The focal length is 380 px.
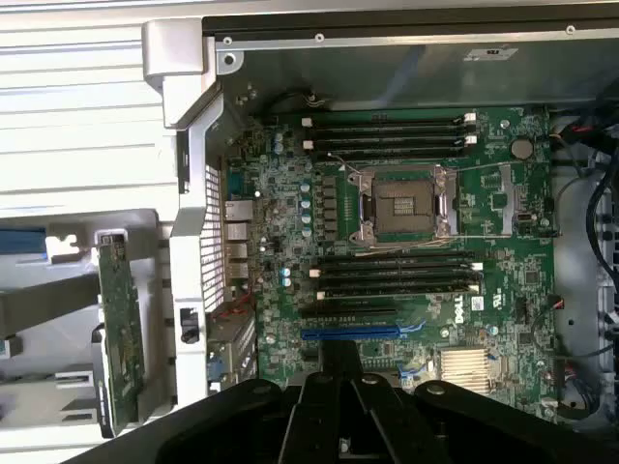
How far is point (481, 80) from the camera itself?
292 millimetres

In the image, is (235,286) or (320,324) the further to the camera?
(320,324)

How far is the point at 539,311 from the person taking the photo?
1.172 feet

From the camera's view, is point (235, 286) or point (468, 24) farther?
point (235, 286)

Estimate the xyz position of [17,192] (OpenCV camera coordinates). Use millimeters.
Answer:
(-293, -44, 378)

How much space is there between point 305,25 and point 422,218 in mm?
208

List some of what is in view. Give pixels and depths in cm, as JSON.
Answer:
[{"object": "gpu", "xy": [121, 330], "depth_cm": 31.7}, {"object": "case wall", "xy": [194, 222], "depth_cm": 21.3}, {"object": "motherboard", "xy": [484, 243], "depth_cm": 35.6}]

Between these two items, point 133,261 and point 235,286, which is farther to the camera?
point 133,261

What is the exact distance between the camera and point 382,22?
0.671 ft

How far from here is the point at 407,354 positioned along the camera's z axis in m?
0.359

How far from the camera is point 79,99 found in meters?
0.375

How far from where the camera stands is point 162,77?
8.20 inches

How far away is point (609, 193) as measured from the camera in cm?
35.7

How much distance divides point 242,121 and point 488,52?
173mm

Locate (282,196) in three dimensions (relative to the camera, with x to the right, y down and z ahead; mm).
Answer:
(-24, -37, 356)

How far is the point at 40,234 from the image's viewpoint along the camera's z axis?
12.91 inches

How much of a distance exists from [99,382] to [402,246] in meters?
0.281

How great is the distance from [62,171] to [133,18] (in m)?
0.167
